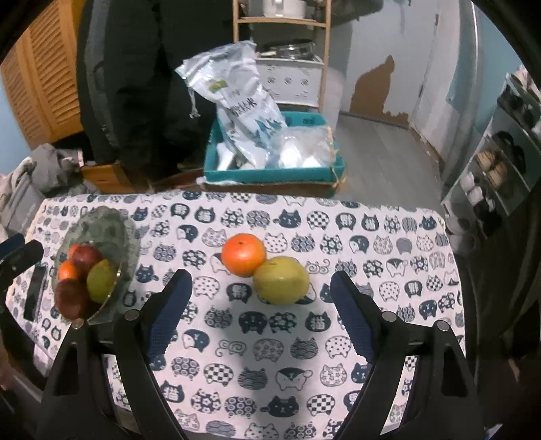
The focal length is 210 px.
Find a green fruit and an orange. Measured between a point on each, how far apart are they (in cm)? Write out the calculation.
Green fruit: at (280, 280), depth ≈ 26.2 cm
Orange: at (243, 253), depth ≈ 28.8 cm
Gap in the image plane ≈ 6.0 cm
Depth gap = 28.8 − 26.2 = 2.6 cm
Distance = √(gap in the image plane² + depth gap²) = √(6.0² + 2.6²) = 6.5 cm
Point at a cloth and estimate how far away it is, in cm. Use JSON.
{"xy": [245, 367], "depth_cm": 23.7}
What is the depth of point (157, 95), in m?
0.463
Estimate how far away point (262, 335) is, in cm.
27.0
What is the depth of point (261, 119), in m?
0.520
